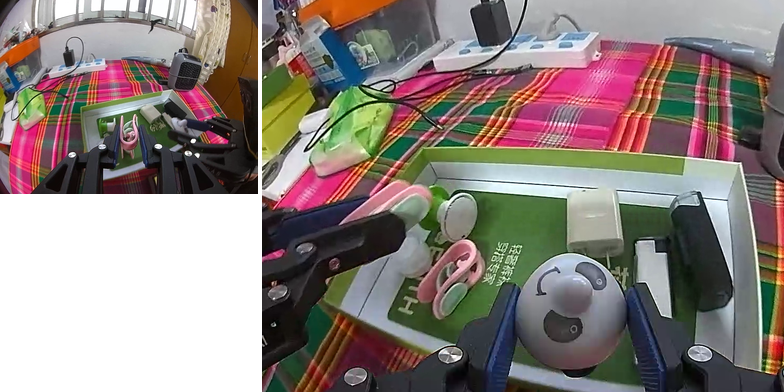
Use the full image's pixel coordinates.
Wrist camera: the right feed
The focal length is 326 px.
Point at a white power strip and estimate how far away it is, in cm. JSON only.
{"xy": [519, 47], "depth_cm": 39.8}
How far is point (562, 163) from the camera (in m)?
0.221
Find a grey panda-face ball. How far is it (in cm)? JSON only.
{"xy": [569, 315], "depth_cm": 10.2}
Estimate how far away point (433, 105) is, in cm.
37.5
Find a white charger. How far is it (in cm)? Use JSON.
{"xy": [594, 220], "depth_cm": 18.9}
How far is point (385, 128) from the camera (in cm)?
33.9
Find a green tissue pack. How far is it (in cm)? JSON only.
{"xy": [353, 130], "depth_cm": 29.7}
